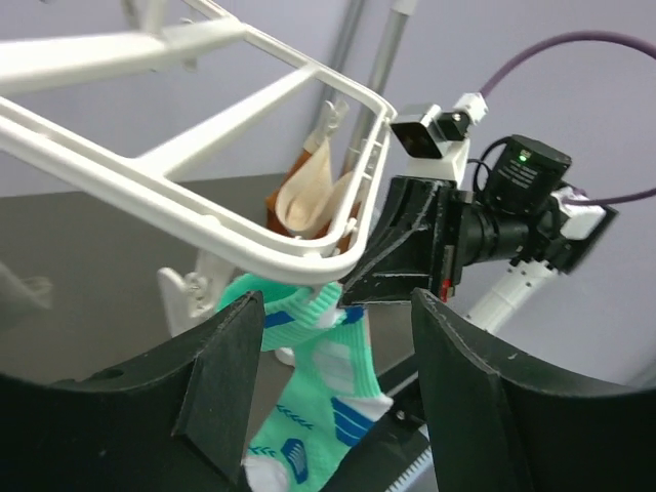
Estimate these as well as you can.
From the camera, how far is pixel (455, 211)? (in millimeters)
roughly 320mm

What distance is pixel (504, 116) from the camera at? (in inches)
roughly 32.6in

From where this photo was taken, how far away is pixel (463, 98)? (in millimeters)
roughly 320mm

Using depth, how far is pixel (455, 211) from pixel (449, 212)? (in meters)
roughly 0.005m

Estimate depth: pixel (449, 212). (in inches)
roughly 12.7in

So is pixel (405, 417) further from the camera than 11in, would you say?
yes

